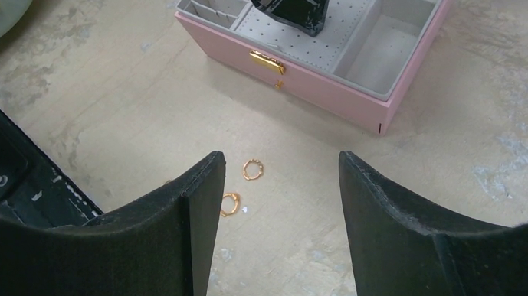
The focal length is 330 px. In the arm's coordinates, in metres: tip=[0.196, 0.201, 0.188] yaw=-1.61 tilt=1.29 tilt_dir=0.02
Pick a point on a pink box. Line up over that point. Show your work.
Pink box: pixel (326, 73)
Spot straight below the gripper: (325, 210)
Offset right in the image ≈ 0.015 m
Offset up in the image ≈ 0.096 m
Image right, in the arm's axes = (cos(yaw), sin(yaw)) = (cos(-1.61), sin(-1.61)) = (-0.039, -0.999)
Image up, in the arm's axes = (-sin(yaw), cos(yaw)) = (0.999, -0.039)
Move = offset right * image right + offset up * image up = 0.015 * (-0.039, -0.999) + 0.096 * (0.999, -0.039) = (0.095, -0.019) m
Goal = tip + move = (0.196, 0.201) + (0.095, -0.019) = (0.291, 0.182) m
Distance to move = sqrt(0.095^2 + (-0.019)^2) = 0.097 m
Lined up to begin with (within 0.02 m)? 0.097 >= 0.02, so no
